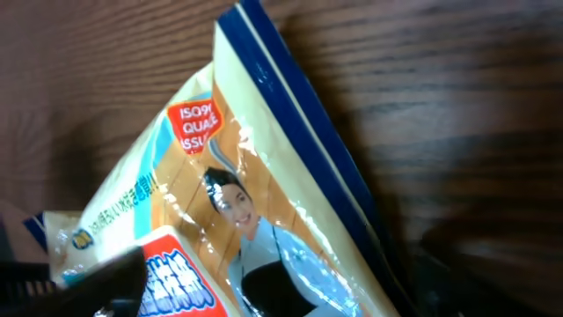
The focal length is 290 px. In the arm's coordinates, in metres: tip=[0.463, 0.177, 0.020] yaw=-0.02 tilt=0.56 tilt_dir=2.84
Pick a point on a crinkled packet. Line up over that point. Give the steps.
Crinkled packet: at (235, 180)
Going straight down, the gripper lands at: (280, 259)
Error right in the image ≈ -0.018 m
Error up in the image ≈ 0.025 m
Image right, in the arm's axes = (cos(yaw), sin(yaw)) = (cos(-0.02), sin(-0.02)) = (1.000, -0.020)
Image up, in the arm's axes = (-sin(yaw), cos(yaw)) = (0.020, 1.000)
Move = error right · image right + error up · image up = -0.018 · (1.000, -0.020) + 0.025 · (0.020, 1.000) = (-0.017, 0.025) m
New position = tip + move = (0.463, 0.177) + (-0.017, 0.025) = (0.446, 0.202) m
Length of the move = √((-0.017)² + 0.025²) = 0.030 m
Lined up already (within 0.02 m)? 0.030 ≥ 0.02, so no
